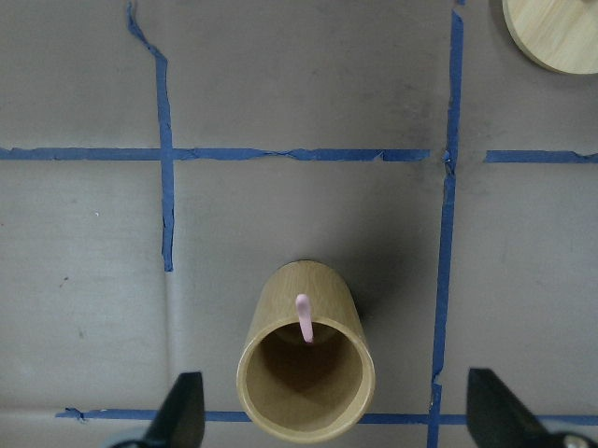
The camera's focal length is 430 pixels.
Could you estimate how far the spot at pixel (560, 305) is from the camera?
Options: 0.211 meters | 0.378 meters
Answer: 0.378 meters
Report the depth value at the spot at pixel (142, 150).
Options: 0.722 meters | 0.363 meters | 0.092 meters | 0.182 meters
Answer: 0.363 meters
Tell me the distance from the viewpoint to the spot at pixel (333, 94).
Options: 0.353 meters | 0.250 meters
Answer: 0.353 meters
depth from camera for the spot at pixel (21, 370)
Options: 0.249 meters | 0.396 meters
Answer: 0.396 meters
